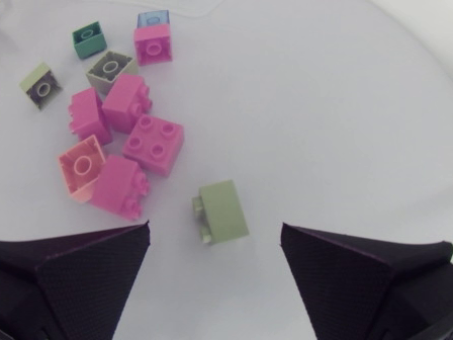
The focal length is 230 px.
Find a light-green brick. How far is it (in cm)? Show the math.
Location: (222, 210)
Opposite edges: (210, 185), (227, 239)
Size in pixels = √((227 - 210)² + (239 - 185)²) = 57 px
Physical size ≈ 3.0 cm
Depth = focal length × physical size / size in pixels = 230 × 3.0 / 57 = 12.1 cm
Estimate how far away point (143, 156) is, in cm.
13.8
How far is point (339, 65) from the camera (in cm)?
21.7
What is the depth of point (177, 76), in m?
0.18
